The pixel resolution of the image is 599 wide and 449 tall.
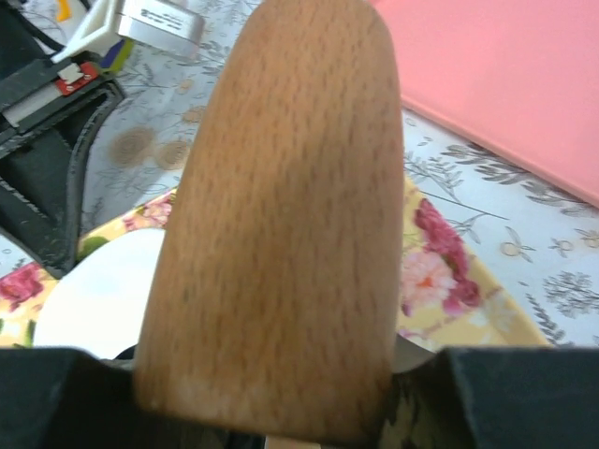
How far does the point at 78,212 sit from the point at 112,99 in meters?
0.071

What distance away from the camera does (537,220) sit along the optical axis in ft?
0.751

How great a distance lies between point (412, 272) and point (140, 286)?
0.503 ft

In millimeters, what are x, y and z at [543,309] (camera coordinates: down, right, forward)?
(42, 121, 206)

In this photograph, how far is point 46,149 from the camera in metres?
0.212

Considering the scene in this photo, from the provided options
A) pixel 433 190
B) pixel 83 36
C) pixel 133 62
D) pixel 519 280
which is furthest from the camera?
pixel 133 62

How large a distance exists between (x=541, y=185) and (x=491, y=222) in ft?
0.125

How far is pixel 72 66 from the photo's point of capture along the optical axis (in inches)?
7.48

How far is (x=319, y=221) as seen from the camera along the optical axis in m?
0.061

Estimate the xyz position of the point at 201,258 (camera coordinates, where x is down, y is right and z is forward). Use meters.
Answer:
(0.005, -0.014, 0.059)

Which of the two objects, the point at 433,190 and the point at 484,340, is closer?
the point at 484,340

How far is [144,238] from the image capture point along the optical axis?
0.817 feet

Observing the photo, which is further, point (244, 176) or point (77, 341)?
point (77, 341)

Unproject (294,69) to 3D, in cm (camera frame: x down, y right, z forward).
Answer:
(-2.6, -0.1, 6.9)

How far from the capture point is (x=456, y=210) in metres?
0.238

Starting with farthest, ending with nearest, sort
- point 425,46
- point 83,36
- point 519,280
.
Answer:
point 425,46 > point 519,280 > point 83,36

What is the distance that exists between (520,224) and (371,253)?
0.200 m

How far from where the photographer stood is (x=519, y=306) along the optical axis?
20.8 cm

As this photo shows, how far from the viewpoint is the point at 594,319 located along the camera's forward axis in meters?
0.200

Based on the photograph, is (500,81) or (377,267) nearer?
(377,267)

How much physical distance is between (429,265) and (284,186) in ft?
0.586

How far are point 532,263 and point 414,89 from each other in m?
0.139

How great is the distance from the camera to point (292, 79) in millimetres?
68
